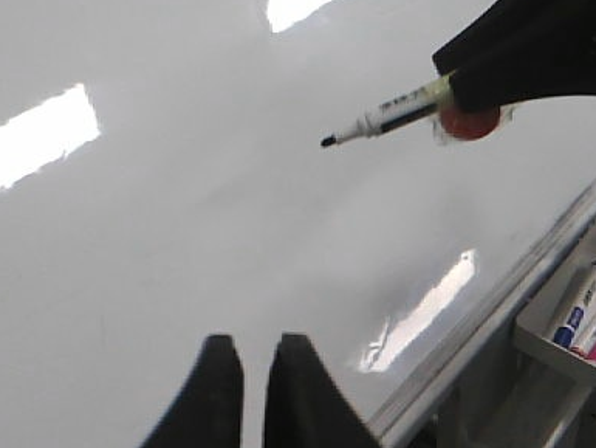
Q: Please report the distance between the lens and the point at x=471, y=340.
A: Looking through the camera, the point at x=471, y=340 is about 19 in away.
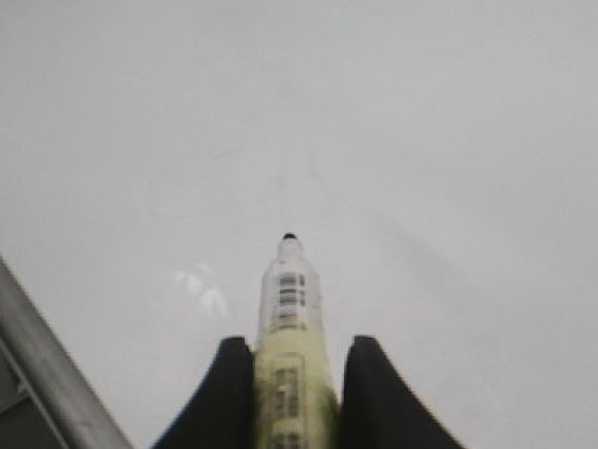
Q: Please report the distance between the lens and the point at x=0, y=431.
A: Looking through the camera, the point at x=0, y=431 is about 46 in away.
